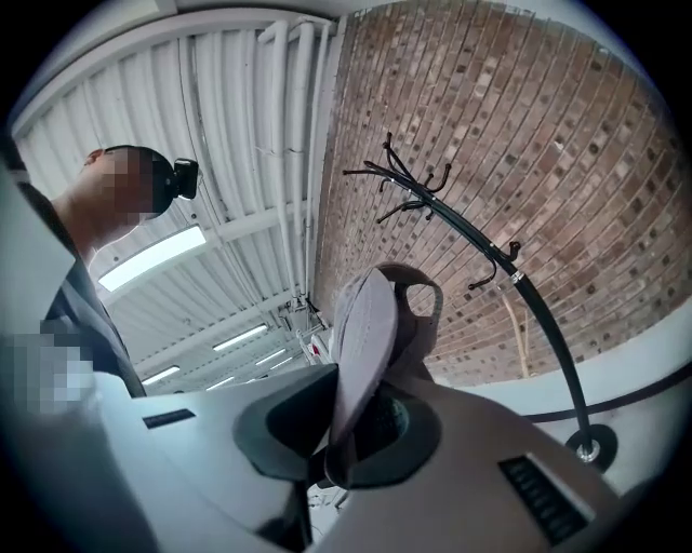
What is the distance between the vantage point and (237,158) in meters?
1.113

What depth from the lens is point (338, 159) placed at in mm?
1152

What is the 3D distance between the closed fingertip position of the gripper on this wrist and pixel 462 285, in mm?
956

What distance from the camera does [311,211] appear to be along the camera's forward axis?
5.623 feet

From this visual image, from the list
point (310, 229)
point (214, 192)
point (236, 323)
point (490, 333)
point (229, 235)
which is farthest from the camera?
point (236, 323)

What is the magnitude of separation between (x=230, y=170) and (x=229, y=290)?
1.818 m

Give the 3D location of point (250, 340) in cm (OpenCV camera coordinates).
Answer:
(-240.4, 148.9, 375.7)

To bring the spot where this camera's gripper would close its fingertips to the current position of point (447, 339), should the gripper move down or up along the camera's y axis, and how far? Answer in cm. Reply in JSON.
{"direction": "down", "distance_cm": 34.9}

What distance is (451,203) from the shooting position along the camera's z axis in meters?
0.671

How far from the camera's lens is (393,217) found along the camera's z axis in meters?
1.012

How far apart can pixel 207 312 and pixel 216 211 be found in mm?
1910

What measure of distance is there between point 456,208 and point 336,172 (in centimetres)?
103.1

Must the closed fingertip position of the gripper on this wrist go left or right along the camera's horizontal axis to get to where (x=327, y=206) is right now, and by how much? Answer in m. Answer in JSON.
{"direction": "left", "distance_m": 0.168}

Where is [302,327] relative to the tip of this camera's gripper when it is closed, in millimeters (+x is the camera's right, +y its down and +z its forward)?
(-1137, 1182, 4232)

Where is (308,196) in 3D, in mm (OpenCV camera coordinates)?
(-356, -878, 1521)

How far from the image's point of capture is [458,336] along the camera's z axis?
917 mm

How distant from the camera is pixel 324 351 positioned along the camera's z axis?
174.4 centimetres

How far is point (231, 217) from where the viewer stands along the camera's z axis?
5.050ft

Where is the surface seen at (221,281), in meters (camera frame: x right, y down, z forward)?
(-1.802, -0.023, 2.080)

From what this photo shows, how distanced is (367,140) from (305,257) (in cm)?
168.1

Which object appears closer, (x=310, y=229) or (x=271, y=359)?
(x=310, y=229)

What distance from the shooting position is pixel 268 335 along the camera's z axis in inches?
157.79

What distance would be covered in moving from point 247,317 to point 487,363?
357.5 centimetres

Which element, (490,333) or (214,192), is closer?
(490,333)

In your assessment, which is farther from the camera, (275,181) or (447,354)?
(275,181)

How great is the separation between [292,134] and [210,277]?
2.010 meters

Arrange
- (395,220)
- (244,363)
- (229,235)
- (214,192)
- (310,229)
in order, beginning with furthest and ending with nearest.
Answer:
(244,363), (310,229), (229,235), (214,192), (395,220)
